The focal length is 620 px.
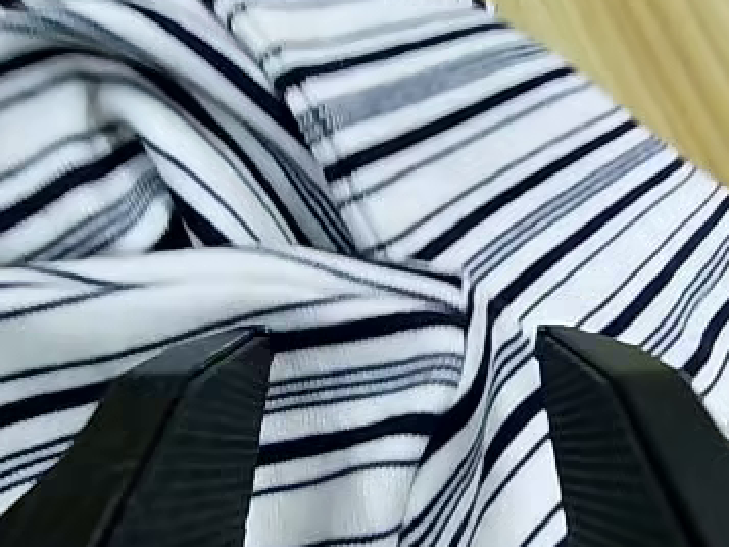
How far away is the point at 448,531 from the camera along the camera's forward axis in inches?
4.85

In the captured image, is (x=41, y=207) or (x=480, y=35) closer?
(x=41, y=207)

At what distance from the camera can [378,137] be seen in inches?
6.37

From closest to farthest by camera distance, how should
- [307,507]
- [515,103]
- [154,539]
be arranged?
1. [154,539]
2. [307,507]
3. [515,103]

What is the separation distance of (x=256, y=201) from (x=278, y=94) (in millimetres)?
29

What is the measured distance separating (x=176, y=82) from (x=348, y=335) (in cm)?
7.4

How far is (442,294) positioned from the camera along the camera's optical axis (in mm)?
137

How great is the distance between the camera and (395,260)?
14.7 centimetres

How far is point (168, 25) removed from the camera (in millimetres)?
156

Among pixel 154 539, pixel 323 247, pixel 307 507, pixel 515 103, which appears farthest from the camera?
pixel 515 103

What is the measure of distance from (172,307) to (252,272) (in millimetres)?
17

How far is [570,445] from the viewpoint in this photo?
0.270ft

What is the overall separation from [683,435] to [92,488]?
0.059m

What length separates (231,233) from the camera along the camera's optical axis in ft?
0.455

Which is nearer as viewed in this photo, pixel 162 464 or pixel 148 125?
pixel 162 464

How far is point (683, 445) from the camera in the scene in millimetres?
60

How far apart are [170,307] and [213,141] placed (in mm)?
45

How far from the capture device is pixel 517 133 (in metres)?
0.180

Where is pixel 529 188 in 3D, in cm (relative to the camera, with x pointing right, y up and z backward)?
(4.7, 2.4, -17.2)

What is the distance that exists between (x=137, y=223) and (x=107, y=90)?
34 millimetres

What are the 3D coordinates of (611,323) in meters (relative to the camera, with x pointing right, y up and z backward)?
(0.066, -0.013, -0.161)

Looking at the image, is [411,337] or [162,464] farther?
[411,337]

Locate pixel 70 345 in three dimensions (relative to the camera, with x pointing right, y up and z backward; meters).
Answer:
(-0.054, -0.014, -0.119)
